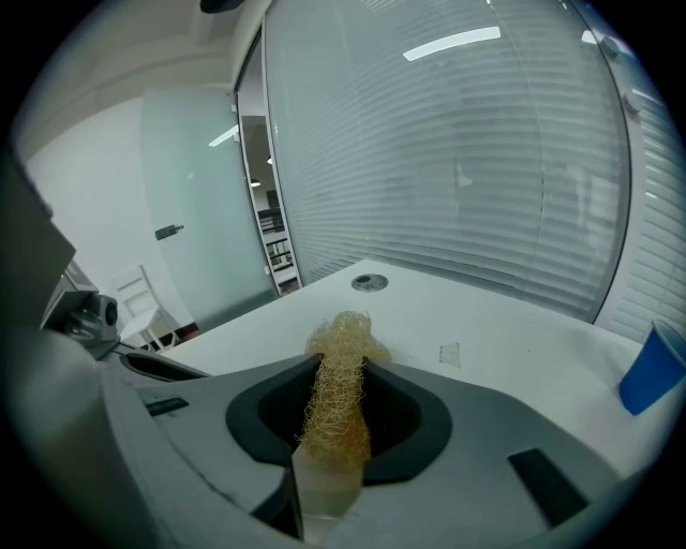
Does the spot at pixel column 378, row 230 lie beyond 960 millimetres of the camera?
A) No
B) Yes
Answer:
A) No
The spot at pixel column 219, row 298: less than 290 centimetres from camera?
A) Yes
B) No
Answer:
A) Yes
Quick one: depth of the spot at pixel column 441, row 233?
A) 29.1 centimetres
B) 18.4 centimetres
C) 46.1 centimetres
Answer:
A) 29.1 centimetres
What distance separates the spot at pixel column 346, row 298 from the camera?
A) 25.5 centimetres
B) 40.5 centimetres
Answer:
A) 25.5 centimetres
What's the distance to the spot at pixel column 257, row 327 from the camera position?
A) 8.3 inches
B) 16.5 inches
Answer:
A) 8.3 inches
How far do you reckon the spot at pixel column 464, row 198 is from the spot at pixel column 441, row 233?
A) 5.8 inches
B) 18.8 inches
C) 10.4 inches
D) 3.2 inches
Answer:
D) 3.2 inches
